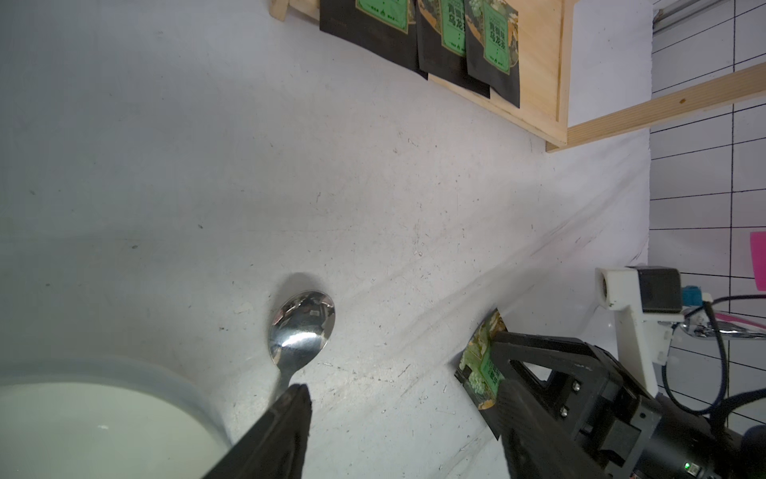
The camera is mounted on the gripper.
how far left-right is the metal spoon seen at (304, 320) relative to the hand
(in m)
Something like 0.051 m left.

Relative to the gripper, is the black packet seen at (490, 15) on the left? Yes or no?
no

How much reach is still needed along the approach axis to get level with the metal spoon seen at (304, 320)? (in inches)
2.1 in along the approach axis.

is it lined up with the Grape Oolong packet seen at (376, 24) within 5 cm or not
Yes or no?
no

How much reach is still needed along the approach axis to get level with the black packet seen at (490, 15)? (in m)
0.221 m.

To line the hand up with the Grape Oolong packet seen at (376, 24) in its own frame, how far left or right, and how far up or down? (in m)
Shift 0.012 m left and 0.125 m up.

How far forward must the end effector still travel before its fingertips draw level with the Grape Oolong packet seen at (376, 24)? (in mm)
It's 144 mm.

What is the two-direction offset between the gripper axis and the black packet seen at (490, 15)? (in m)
Shift 0.080 m right and 0.145 m up.

